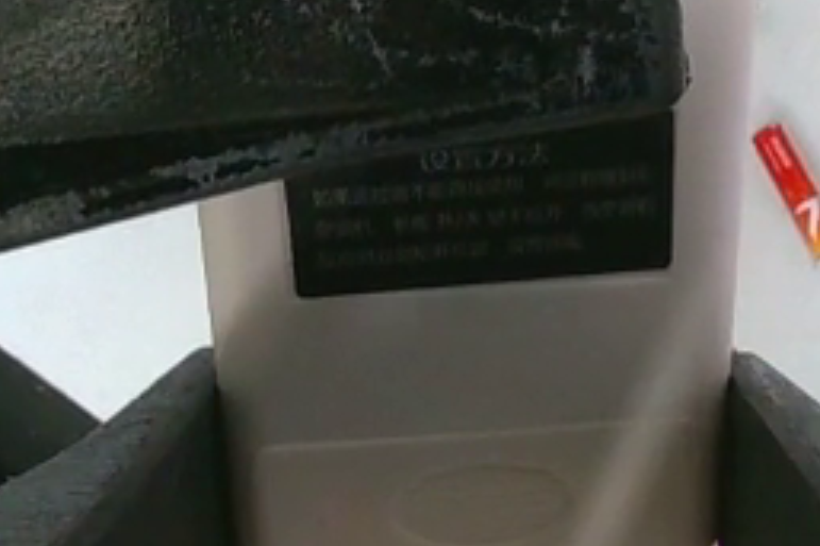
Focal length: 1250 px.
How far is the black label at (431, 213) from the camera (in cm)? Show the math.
Physical size ~ 3.5 cm
Opposite edges: (291, 226), (672, 192)
Size in the image = sqrt((672 - 291)**2 + (226 - 192)**2) = 383 px
Depth = focal length * physical size / size in the image = 1250 * 3.5 / 383 = 11.4 cm
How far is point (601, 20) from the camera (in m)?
0.099
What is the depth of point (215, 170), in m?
0.101
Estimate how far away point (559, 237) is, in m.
0.116
